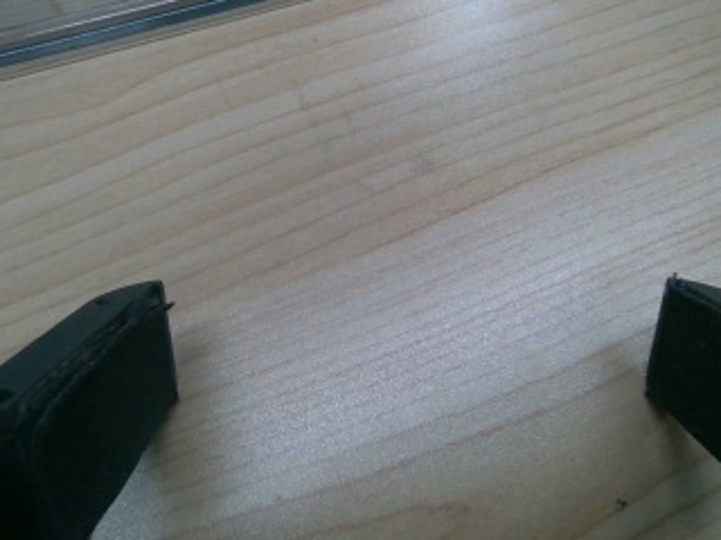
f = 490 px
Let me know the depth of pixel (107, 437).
about 6.8 cm
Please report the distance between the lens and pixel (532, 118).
about 12.8 cm
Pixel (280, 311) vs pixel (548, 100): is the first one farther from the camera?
no
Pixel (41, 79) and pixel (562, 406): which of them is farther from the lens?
pixel (41, 79)
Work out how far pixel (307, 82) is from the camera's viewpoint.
about 13.5 cm
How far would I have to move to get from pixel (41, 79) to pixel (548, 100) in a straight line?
about 14.0 cm
